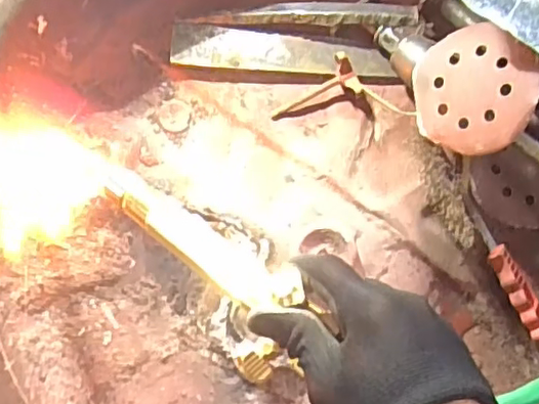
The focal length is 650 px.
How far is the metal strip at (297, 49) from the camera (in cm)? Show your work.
Edge pixels: (170, 42), (391, 67)
Physical size: about 21.4 cm
Size in pixels = sqrt((391 - 170)^2 + (67 - 42)^2) = 222 px
Depth = focal length * physical size / size in pixels = 650 * 21.4 / 222 = 62.7 cm
